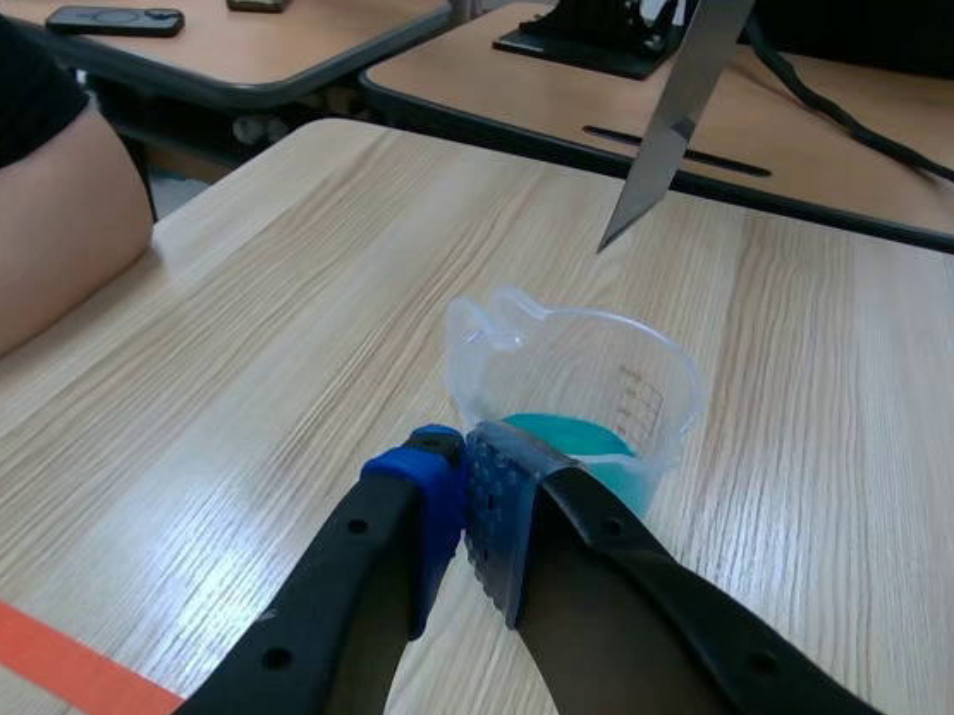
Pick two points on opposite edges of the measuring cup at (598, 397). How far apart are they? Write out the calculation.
Real size ≈ 11.5 cm
Opposite edges: (447, 319), (681, 440)
Size in the image = sqrt((681 - 447)^2 + (440 - 319)^2) = 263 px
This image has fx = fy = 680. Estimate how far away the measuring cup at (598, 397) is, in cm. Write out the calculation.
Distance from the camera = focal length * real size / size in the image = 680 * 11.5 / 263 = 29.7 cm
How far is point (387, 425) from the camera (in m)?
0.36
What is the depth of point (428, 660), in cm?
27.0
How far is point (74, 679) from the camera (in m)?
0.26
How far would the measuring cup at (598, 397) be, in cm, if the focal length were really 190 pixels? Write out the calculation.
Distance from the camera = focal length * real size / size in the image = 190 * 11.5 / 263 = 8.3 cm
